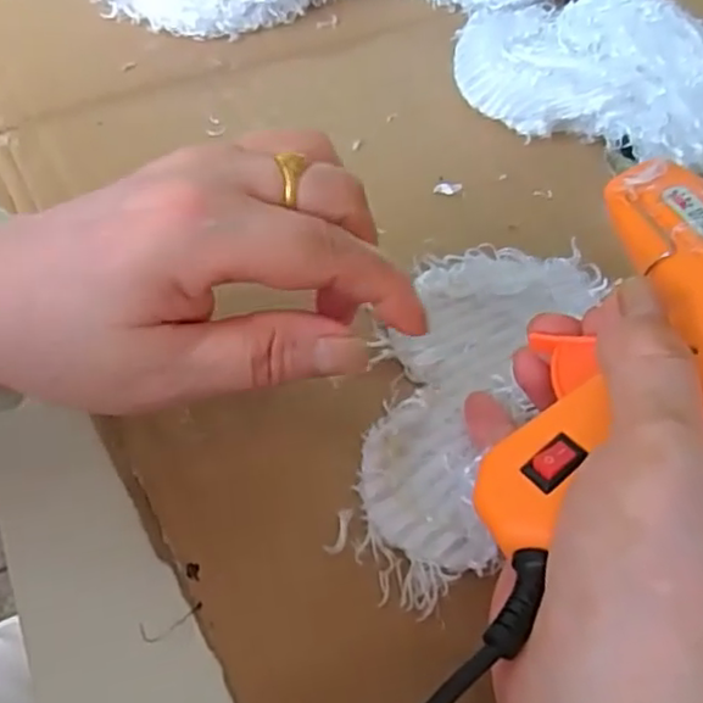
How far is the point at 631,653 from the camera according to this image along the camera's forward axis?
0.15 metres

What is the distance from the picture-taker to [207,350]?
0.20 m

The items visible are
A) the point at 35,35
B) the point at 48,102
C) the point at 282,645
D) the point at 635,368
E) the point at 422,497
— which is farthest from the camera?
the point at 35,35

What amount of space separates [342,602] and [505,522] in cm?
6.2

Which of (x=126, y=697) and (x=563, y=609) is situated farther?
(x=126, y=697)

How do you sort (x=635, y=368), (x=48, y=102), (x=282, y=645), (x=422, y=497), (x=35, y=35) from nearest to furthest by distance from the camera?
1. (x=635, y=368)
2. (x=282, y=645)
3. (x=422, y=497)
4. (x=48, y=102)
5. (x=35, y=35)

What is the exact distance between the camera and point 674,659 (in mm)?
148

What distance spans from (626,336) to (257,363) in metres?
0.10

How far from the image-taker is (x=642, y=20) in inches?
13.92

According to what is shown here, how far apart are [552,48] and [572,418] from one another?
0.23m

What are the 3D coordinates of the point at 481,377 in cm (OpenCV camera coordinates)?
(4.8, 0.9, 27.8)

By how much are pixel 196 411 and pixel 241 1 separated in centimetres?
27.3

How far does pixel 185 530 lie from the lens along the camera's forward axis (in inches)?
9.64

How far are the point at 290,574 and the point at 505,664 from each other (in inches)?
3.03

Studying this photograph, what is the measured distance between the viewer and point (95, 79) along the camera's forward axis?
407 mm

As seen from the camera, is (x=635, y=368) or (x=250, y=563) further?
(x=250, y=563)

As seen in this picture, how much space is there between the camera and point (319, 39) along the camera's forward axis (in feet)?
1.45

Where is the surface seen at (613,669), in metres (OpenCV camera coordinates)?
(0.052, 0.063, 0.152)

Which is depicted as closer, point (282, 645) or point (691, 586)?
point (691, 586)

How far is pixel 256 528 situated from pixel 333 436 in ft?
0.13

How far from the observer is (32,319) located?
0.20 metres

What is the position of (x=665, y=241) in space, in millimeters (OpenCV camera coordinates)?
(94, -33, 223)

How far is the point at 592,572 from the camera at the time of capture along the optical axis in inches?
6.28
